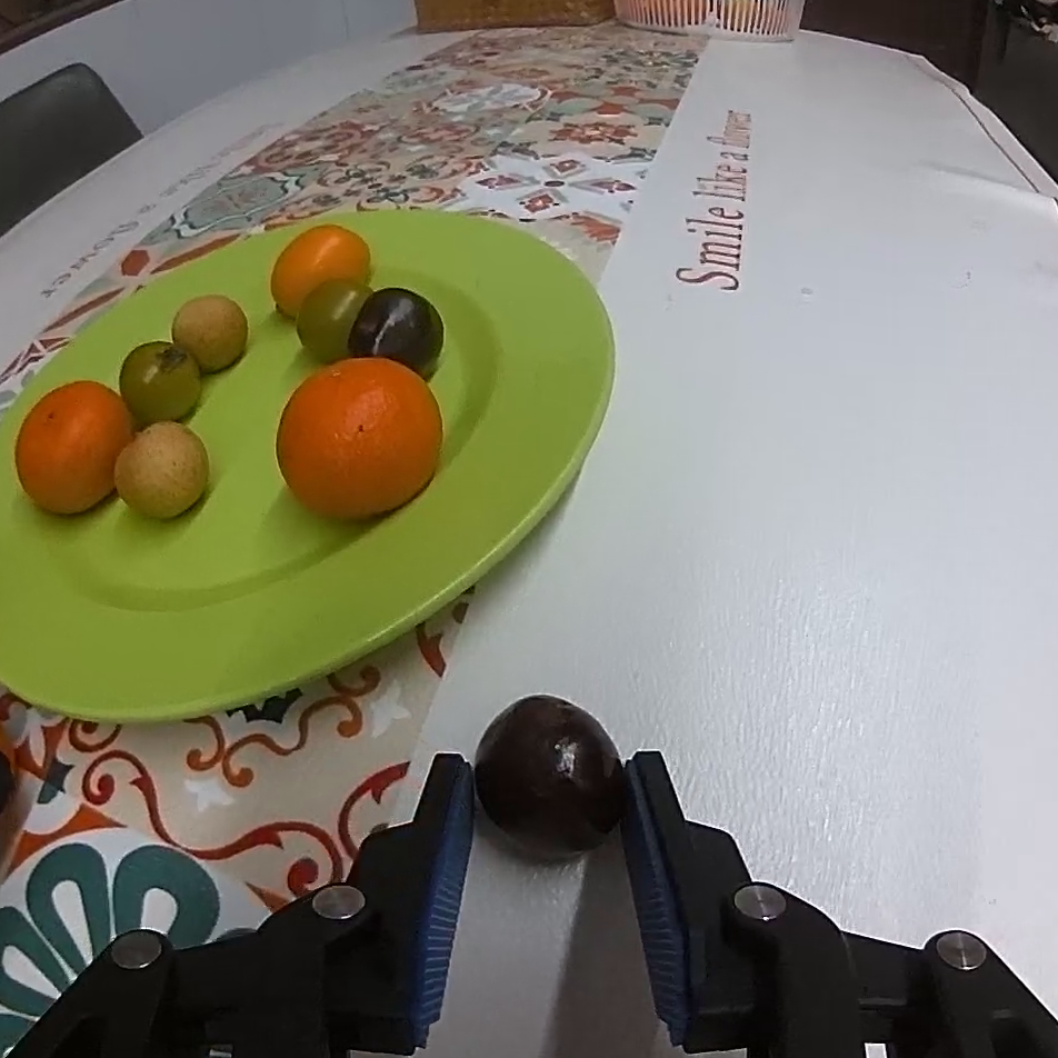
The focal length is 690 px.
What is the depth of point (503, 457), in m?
0.157
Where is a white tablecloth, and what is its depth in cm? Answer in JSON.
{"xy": [927, 547], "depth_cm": 15.8}
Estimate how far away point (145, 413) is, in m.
0.183
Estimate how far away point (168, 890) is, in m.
0.118
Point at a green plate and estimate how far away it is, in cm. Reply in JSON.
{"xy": [182, 625], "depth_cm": 14.0}
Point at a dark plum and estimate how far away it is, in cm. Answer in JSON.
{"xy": [549, 788], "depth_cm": 11.0}
